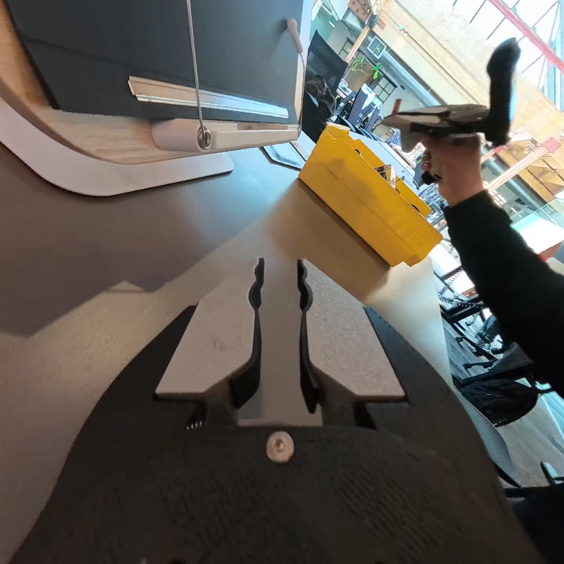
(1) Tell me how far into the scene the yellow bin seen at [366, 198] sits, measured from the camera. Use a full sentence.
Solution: Relative to the camera, the yellow bin seen at [366, 198] sits at a depth of 427 mm.
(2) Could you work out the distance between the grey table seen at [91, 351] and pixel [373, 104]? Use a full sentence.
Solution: The estimated distance from pixel [373, 104] to the grey table seen at [91, 351] is 6154 mm.
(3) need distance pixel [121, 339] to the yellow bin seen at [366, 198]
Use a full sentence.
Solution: Pixel [121, 339] and the yellow bin seen at [366, 198] sit about 422 mm from each other.
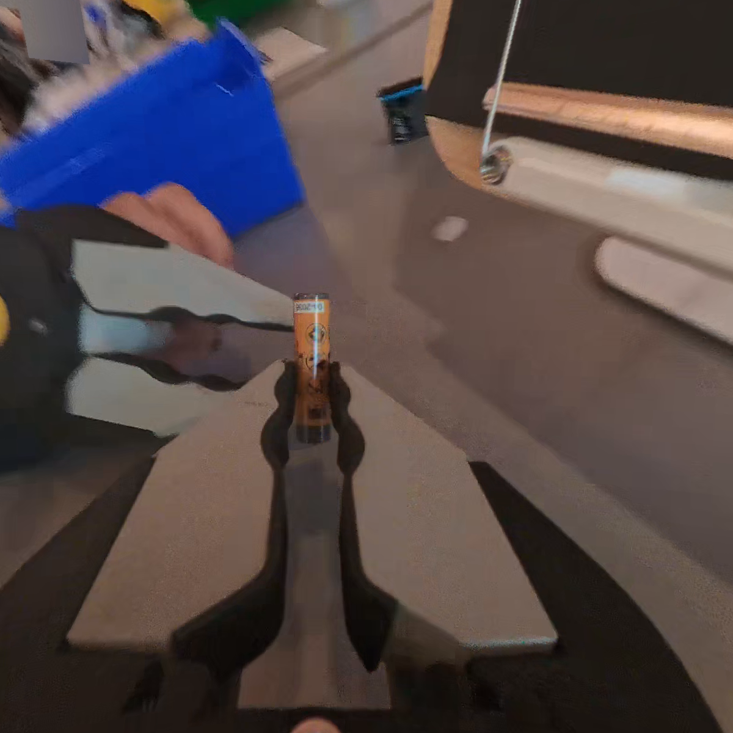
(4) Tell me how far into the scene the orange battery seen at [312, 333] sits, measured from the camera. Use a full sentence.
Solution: Relative to the camera, the orange battery seen at [312, 333] sits at a depth of 138 mm.
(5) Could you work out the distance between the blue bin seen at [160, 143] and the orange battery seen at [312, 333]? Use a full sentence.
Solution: The estimated distance from the orange battery seen at [312, 333] to the blue bin seen at [160, 143] is 279 mm.
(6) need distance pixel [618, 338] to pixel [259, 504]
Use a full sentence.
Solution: Pixel [618, 338] and pixel [259, 504] sit about 197 mm from each other.
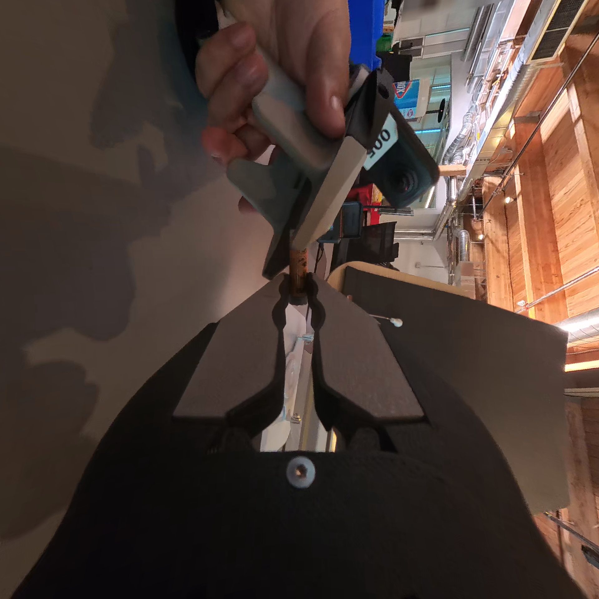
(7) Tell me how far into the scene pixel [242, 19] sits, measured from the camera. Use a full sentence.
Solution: Relative to the camera, pixel [242, 19] sits at a depth of 146 mm.
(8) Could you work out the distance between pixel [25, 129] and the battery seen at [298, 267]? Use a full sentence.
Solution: The estimated distance from the battery seen at [298, 267] to pixel [25, 129] is 115 mm.
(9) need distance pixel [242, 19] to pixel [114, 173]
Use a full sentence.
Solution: Pixel [242, 19] and pixel [114, 173] sit about 118 mm from each other.
